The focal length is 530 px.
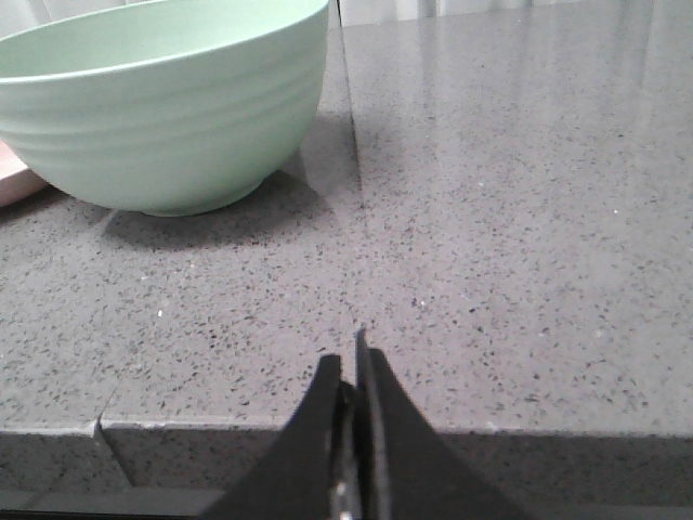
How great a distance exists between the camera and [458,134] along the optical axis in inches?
14.25

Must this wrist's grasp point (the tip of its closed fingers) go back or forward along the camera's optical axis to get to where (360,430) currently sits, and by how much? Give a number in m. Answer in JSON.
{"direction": "back", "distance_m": 0.020}

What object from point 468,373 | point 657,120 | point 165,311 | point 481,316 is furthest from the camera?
point 657,120

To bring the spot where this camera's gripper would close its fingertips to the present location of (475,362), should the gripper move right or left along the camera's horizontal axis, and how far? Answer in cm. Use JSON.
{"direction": "right", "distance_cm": 4.4}

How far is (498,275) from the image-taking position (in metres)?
0.230

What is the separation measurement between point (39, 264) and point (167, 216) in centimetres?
6.9

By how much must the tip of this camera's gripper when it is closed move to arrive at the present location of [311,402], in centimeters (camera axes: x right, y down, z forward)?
(-0.8, -0.6, -2.6)

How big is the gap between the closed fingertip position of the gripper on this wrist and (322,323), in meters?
0.102

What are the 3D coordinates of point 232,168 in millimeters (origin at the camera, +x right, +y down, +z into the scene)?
(-55, -39, 266)

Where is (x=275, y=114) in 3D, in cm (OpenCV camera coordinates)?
(-3.3, -6.5, 26.1)

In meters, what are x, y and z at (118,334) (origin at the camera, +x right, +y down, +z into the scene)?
(-0.095, 0.037, 0.228)

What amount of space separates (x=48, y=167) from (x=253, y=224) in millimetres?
102

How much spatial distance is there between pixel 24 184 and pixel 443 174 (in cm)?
25.3

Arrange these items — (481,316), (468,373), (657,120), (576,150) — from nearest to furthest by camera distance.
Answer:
1. (468,373)
2. (481,316)
3. (576,150)
4. (657,120)

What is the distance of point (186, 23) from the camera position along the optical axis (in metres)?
0.382

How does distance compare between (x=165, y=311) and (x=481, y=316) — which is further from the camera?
(x=165, y=311)

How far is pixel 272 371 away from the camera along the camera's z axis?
7.83 inches

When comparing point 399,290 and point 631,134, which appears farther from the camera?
point 631,134

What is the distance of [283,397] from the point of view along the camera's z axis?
0.188m

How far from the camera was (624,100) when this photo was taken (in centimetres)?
37.7

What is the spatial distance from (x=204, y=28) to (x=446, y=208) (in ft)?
0.749

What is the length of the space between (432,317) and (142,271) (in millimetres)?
146

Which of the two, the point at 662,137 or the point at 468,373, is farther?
the point at 662,137

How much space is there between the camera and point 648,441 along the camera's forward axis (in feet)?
0.527

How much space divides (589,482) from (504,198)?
151 millimetres

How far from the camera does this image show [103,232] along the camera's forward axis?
12.05 inches

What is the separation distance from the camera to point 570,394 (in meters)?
0.174
